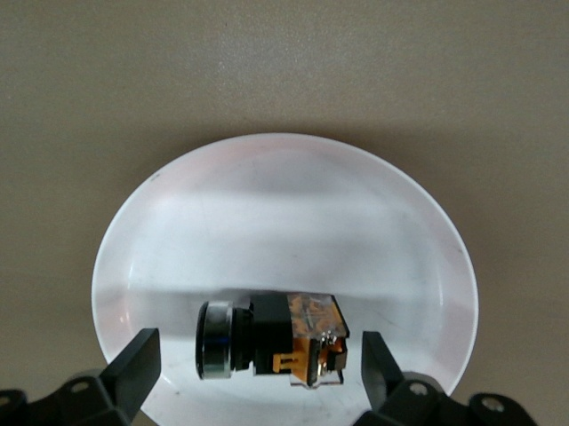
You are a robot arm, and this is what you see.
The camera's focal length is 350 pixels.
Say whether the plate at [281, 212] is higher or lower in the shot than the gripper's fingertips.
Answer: higher
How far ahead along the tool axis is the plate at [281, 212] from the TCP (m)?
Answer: about 0.013 m
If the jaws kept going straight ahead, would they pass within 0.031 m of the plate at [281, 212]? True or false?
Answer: false
